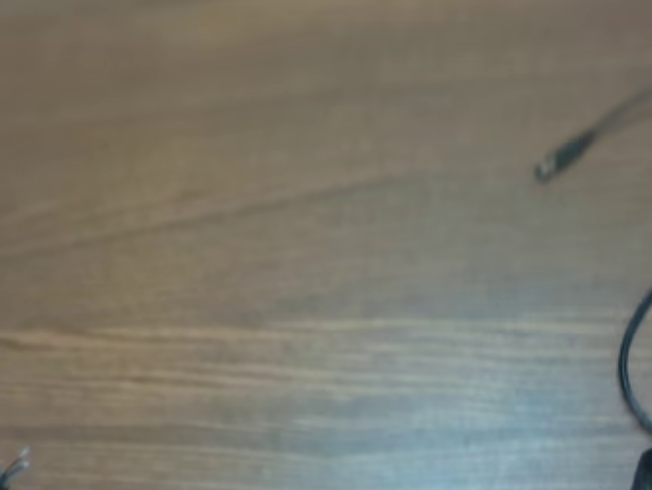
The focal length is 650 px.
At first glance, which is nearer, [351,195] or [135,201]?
[351,195]

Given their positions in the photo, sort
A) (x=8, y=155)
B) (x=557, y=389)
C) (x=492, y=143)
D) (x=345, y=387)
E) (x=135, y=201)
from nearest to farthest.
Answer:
(x=557, y=389)
(x=345, y=387)
(x=492, y=143)
(x=135, y=201)
(x=8, y=155)

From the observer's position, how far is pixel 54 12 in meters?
0.697

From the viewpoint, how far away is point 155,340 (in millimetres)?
466

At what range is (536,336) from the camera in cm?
41.0

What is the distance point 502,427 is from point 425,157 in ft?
0.693

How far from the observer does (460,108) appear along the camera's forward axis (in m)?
0.515

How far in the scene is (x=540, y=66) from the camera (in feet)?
1.701

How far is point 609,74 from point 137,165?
1.290 ft

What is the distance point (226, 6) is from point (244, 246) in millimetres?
284

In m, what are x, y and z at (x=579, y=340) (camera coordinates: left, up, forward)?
(-0.158, -0.059, 0.403)

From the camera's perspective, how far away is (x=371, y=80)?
21.63 inches

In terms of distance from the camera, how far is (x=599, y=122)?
0.481 metres

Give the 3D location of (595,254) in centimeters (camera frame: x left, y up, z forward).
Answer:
(-17.9, -0.7, 42.9)

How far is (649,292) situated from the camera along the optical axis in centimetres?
40.9

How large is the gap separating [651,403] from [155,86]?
48.3cm

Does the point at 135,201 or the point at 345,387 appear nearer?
the point at 345,387

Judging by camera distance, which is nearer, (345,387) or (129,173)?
(345,387)

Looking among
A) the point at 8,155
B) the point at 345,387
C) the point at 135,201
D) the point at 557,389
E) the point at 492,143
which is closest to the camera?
the point at 557,389

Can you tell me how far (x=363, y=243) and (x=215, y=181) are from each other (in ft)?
0.465

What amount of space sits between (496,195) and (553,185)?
0.134ft

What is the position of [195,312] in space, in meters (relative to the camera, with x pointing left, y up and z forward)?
(0.096, -0.049, 0.471)

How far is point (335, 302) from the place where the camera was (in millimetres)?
452
